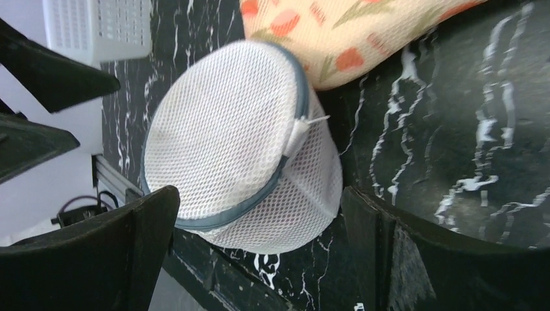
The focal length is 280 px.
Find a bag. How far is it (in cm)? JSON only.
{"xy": [234, 143], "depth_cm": 20.0}
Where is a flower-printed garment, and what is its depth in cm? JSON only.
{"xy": [351, 33], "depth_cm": 19.6}
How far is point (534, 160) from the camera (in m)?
0.18
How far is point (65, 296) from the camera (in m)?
0.07
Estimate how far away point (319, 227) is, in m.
0.24
